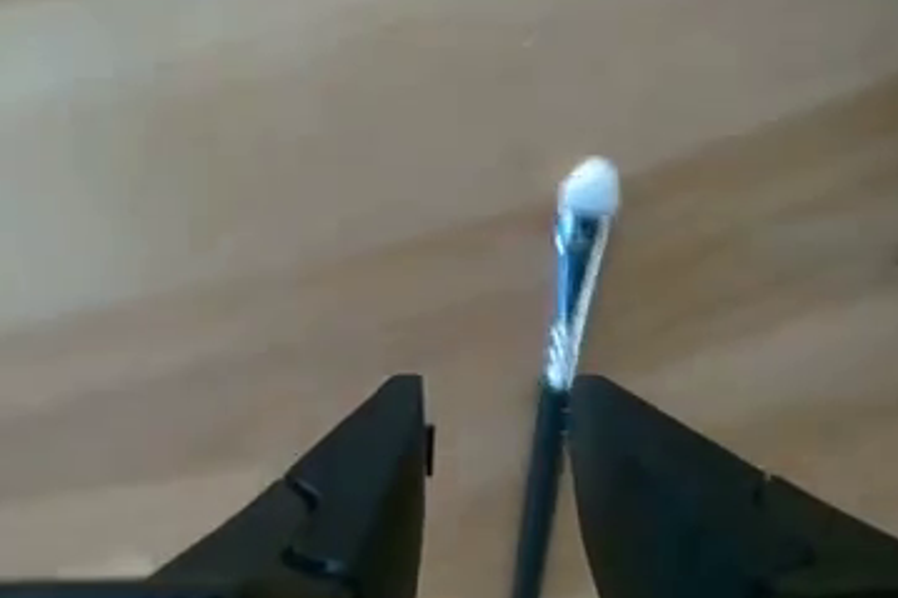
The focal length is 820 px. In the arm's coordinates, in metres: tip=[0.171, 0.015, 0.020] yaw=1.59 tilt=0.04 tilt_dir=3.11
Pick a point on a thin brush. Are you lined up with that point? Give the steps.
Thin brush: at (586, 193)
Going straight down, the gripper lands at: (494, 307)
Offset right in the picture: about 0.015 m
Offset up in the picture: about 0.021 m
Picture right, in the arm's axes = (cos(yaw), sin(yaw)) = (cos(1.59), sin(1.59)) = (-0.019, 1.000)
Picture up, in the arm's axes = (-sin(yaw), cos(yaw)) = (-1.000, -0.019)
Move = offset right * picture right + offset up * picture up = 0.015 * (-0.019, 1.000) + 0.021 * (-1.000, -0.019) = (-0.021, 0.015) m
Goal = tip + move = (0.171, 0.015) + (-0.021, 0.015) = (0.150, 0.030) m
Length of the move = sqrt((-0.021)^2 + 0.015^2) = 0.026 m
Lined up (within 0.02 m)? 0.026 >= 0.02, so no
